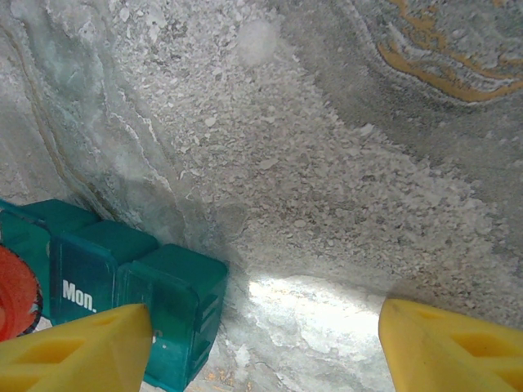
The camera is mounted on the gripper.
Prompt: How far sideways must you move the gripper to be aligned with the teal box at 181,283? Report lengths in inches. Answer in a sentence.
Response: The lateral shift required before the jaws line up with the teal box at 181,283 is 1.0 in to the left.

